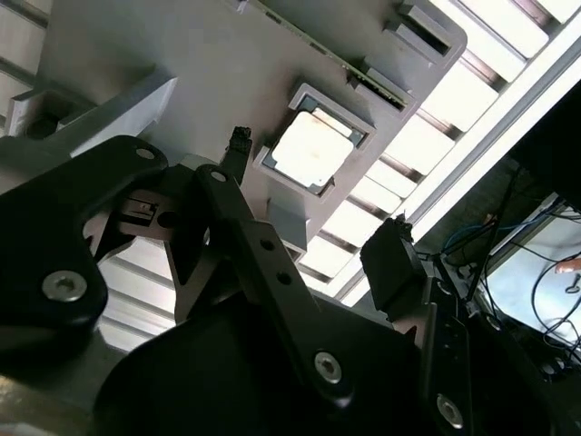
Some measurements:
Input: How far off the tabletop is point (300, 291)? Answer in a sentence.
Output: Measured up from the tabletop, point (300, 291) is at 18.2 cm.
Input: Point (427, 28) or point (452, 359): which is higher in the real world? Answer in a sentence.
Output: Of point (427, 28) and point (452, 359), point (452, 359) is higher.
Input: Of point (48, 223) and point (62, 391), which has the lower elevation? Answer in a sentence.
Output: Of point (48, 223) and point (62, 391), point (48, 223) is lower.
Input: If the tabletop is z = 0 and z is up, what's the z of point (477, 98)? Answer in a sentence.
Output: Measured up from the tabletop, point (477, 98) is at 0.0 cm.
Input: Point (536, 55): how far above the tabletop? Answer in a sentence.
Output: Point (536, 55) is 0.0 cm above the tabletop.
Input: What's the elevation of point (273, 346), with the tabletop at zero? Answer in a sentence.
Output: Relative to the tabletop, the height of point (273, 346) is 19.5 cm.
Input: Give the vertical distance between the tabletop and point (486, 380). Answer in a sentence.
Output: Point (486, 380) is 18.5 cm above the tabletop.
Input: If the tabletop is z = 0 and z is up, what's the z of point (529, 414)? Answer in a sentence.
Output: Measured up from the tabletop, point (529, 414) is at 19.6 cm.
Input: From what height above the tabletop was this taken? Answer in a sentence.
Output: The camera is 23.7 cm above the tabletop.
